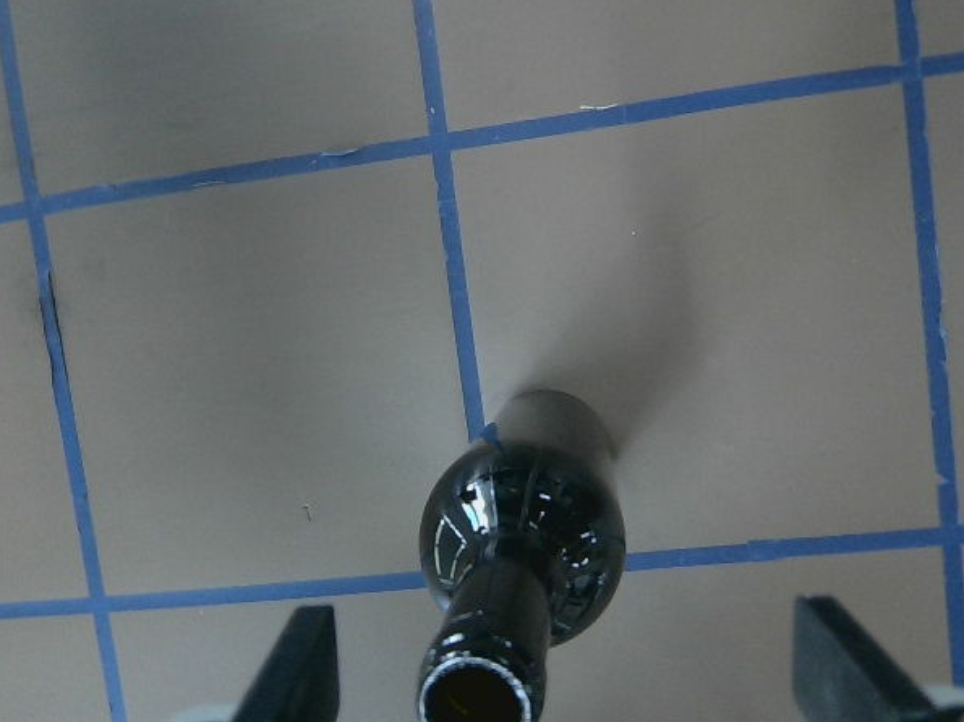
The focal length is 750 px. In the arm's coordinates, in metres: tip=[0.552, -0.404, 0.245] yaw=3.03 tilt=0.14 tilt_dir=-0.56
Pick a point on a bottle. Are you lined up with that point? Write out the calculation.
Bottle: at (525, 518)
Where the gripper would land: (575, 514)
Offset right in the image ~ -0.015 m
Offset up in the image ~ 0.000 m
Image right, in the arm's axes = (cos(yaw), sin(yaw)) = (cos(3.03), sin(3.03)) = (-0.994, 0.111)
Image up, in the arm's axes = (-sin(yaw), cos(yaw)) = (-0.111, -0.994)
Move = offset right * image right + offset up * image up = -0.015 * (-0.994, 0.111) + 0.000 * (-0.111, -0.994) = (0.015, -0.002) m
New position = tip + move = (0.552, -0.404) + (0.015, -0.002) = (0.567, -0.406) m
Length of the move = sqrt(0.015**2 + (-0.002)**2) = 0.015 m
Lined up (within 0.02 m)? 0.015 < 0.02, so yes
